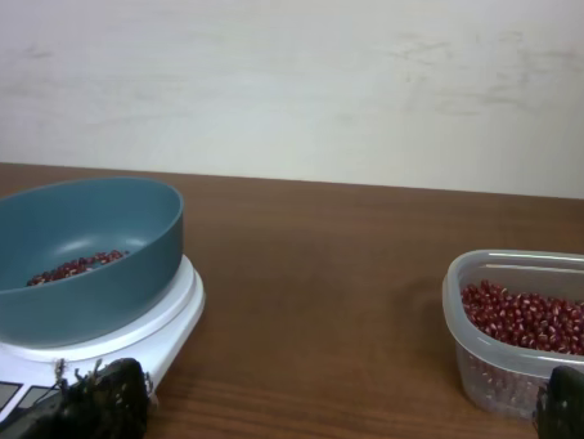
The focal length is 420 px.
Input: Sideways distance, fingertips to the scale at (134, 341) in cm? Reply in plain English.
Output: To line the gripper up with the scale at (134, 341), it needs to move 15.5cm left.
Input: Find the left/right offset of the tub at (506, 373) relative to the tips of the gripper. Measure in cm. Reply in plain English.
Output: Taken left-right from the claw, the tub at (506, 373) is located 9.4cm right.
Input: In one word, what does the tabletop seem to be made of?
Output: Wood
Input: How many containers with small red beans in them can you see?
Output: Two containers
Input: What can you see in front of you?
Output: A blue bowl with a few small dark red beans sits on a white scale at the left of a brown table, and a clear container with many more of the beans is at the right.
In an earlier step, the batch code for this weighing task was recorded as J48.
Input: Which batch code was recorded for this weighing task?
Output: The recorded batch code was J48.
